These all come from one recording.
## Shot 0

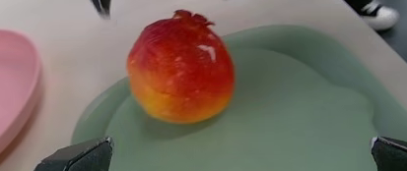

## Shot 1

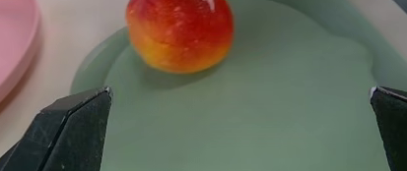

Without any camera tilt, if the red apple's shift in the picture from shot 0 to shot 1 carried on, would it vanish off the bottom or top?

top

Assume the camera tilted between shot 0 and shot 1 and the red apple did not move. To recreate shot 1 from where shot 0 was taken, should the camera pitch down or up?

down

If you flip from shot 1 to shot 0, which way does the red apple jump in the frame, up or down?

down

